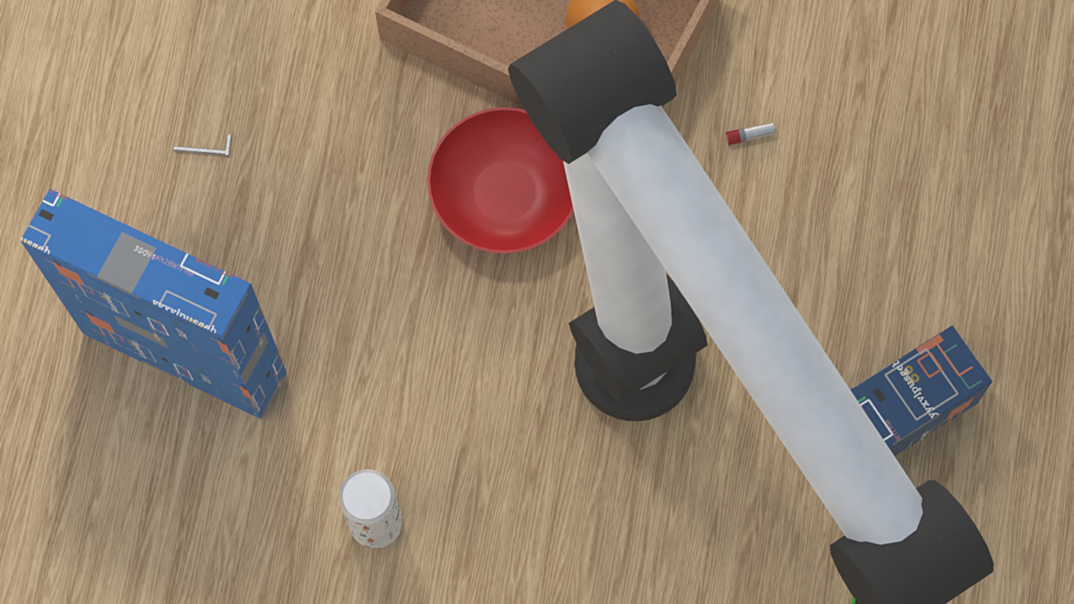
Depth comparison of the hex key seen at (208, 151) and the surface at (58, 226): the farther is the hex key seen at (208, 151).
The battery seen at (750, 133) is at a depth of 2.63m.
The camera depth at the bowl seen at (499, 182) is 2.63m.
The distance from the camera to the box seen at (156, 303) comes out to 2.27m.
